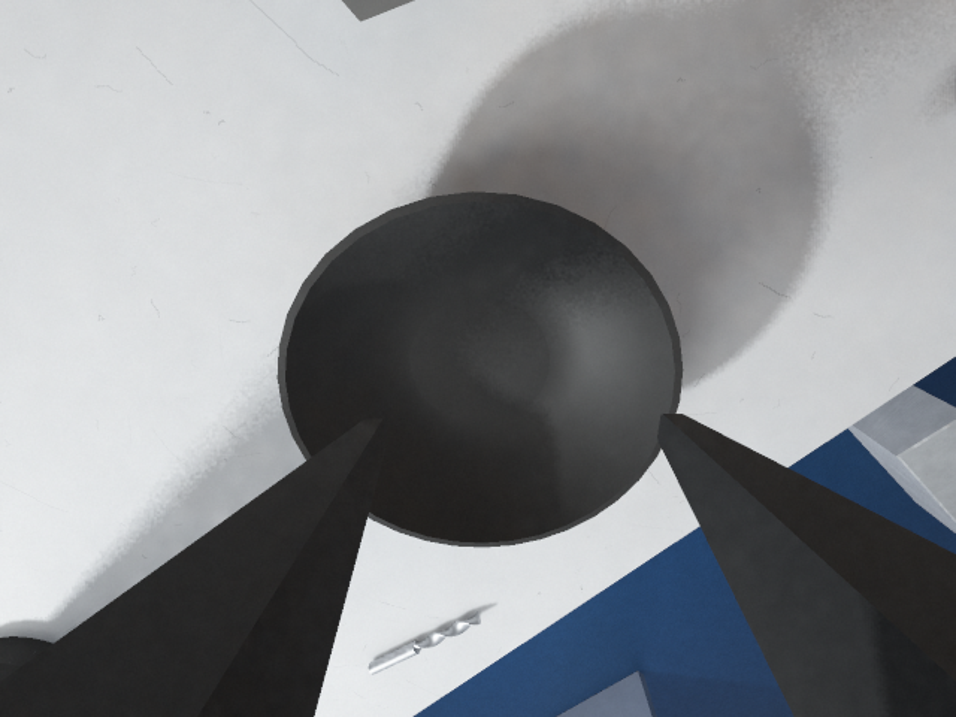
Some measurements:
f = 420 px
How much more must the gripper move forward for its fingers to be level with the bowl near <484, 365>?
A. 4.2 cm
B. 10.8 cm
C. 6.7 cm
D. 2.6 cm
C
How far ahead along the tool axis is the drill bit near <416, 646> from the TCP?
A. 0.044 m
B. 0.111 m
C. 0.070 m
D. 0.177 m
C
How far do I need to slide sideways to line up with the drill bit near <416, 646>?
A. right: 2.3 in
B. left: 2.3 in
B
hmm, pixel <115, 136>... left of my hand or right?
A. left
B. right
A
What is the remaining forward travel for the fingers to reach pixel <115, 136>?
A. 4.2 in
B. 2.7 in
B
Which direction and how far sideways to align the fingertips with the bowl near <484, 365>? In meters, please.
Left: 0.012 m.
